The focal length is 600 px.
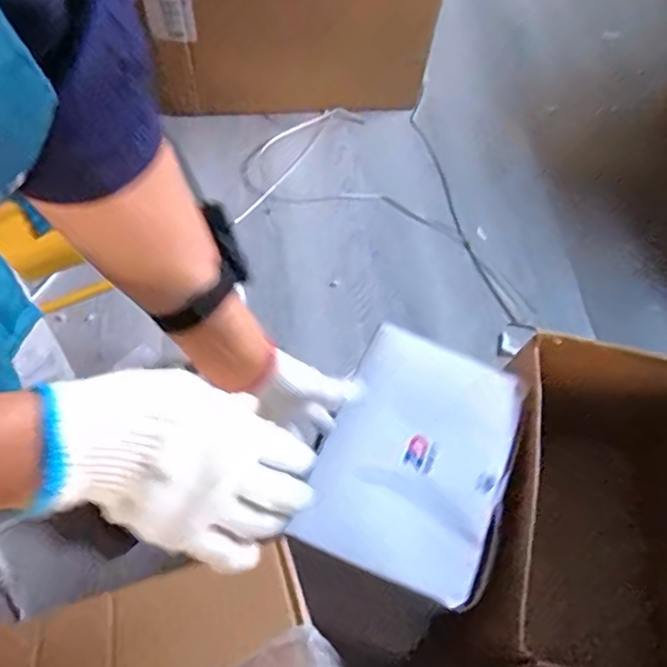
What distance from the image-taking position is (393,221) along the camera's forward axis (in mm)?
1237

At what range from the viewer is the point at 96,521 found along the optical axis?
0.924 metres

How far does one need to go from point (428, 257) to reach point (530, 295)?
0.697ft

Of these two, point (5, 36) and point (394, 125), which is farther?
point (394, 125)

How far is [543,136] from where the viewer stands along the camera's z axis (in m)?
1.538

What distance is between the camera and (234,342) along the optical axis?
1.506 ft

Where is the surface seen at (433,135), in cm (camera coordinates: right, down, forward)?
(22.9, -45.6, 137.7)

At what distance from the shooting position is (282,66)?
54.08 inches

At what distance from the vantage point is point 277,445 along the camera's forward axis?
14.61 inches

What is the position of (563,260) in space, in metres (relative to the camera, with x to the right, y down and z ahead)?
(0.466, -0.148, 1.210)

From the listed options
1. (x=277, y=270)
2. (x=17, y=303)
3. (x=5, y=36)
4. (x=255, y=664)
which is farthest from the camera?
(x=277, y=270)

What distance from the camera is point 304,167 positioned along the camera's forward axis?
127.8cm

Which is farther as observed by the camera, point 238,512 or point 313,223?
point 313,223

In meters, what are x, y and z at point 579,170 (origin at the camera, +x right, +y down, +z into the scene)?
(0.620, -0.410, 1.511)

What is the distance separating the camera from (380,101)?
4.831ft

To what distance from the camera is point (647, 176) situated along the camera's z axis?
146.1 centimetres

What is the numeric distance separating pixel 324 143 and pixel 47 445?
3.668ft

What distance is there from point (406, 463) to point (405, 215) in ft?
2.362

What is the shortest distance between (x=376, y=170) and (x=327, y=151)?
4.48 inches

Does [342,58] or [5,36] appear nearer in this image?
[5,36]

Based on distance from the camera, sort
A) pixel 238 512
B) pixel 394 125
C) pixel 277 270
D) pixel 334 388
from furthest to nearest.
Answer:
pixel 394 125, pixel 277 270, pixel 334 388, pixel 238 512

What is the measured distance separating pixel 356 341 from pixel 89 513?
0.536 metres

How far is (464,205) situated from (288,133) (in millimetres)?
414
